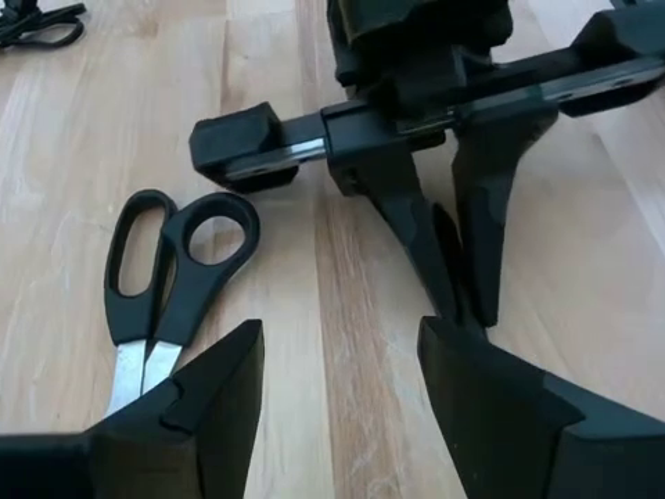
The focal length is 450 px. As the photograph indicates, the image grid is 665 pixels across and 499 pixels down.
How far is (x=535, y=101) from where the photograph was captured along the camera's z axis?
0.522ft

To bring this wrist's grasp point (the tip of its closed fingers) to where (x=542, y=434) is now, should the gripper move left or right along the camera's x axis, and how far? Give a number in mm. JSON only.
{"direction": "right", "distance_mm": 27}

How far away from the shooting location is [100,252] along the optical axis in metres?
0.206

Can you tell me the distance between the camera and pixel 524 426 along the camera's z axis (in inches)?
2.59

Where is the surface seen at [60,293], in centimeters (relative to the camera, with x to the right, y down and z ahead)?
(-12.6, 2.0, 19.6)

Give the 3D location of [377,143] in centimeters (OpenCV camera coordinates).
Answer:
(1.6, -3.8, 16.2)

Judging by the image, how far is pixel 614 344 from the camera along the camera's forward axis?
0.173 m

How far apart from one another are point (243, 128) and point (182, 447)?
146 millimetres

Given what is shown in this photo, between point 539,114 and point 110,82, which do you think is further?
point 110,82

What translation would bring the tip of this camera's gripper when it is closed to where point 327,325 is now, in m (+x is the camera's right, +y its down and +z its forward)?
(-0.003, 0.010, 0.073)

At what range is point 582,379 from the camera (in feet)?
0.549

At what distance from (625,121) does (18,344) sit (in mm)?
302

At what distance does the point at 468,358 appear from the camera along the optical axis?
8.2 centimetres

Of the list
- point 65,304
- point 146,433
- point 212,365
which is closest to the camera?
point 146,433

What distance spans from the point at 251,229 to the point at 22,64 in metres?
0.231

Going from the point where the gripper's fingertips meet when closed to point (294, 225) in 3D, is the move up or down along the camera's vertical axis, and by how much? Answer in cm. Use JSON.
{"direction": "up", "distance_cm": 3.1}

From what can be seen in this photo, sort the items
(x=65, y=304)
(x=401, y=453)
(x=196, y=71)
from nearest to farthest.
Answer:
(x=401, y=453) → (x=65, y=304) → (x=196, y=71)

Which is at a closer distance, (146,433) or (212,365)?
(146,433)

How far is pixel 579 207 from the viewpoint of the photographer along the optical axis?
0.674 ft

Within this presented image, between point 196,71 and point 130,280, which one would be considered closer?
point 130,280

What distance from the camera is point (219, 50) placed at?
0.280 m

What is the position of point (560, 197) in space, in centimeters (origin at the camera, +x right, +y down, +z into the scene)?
(10.1, -2.3, 20.9)

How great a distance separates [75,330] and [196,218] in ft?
0.236

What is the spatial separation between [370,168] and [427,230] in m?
0.032

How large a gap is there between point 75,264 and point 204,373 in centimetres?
16.5

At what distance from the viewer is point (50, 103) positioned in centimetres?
26.5

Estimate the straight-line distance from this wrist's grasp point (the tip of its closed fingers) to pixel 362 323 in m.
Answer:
0.073
